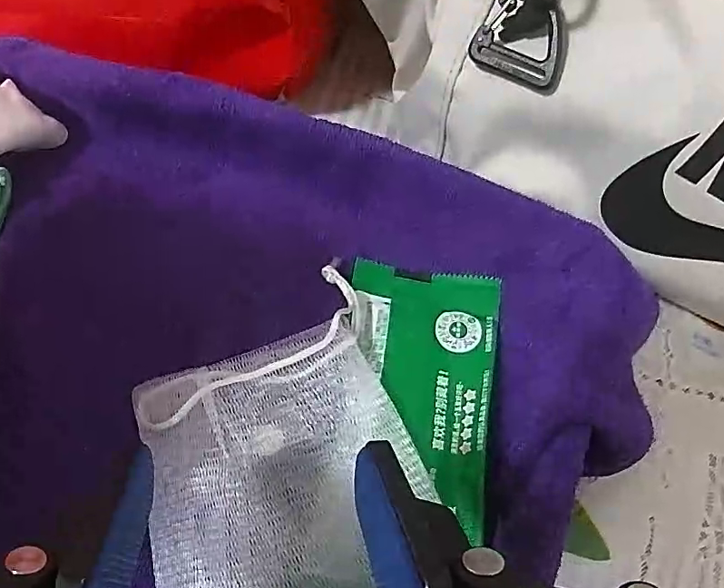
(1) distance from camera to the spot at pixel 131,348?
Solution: 7.0in
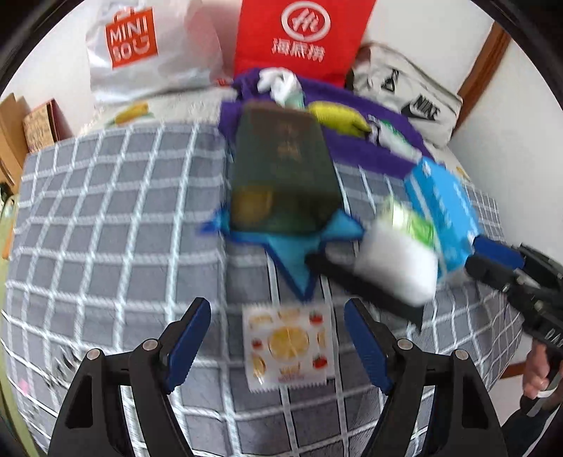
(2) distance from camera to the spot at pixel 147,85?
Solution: 9.2in
